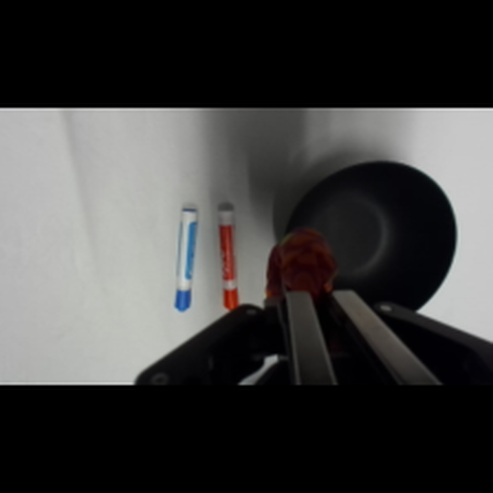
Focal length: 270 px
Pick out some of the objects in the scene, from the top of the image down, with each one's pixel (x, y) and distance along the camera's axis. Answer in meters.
- blue and white marker: [190, 216], 0.290 m
- black bowl: [390, 229], 0.310 m
- red marker: [227, 249], 0.301 m

